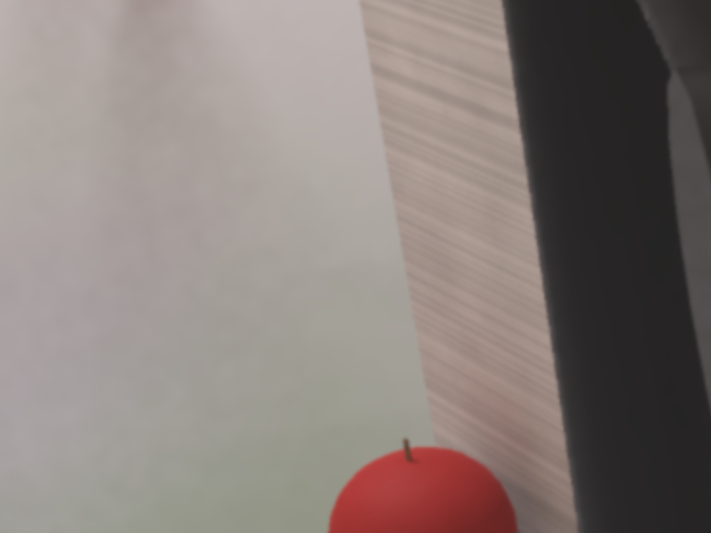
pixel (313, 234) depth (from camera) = 1.5 metres
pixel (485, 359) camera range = 1.1 metres
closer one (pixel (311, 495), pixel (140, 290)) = pixel (311, 495)
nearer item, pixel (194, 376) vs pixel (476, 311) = pixel (476, 311)
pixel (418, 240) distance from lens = 1.1 metres
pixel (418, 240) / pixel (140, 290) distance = 0.4 metres
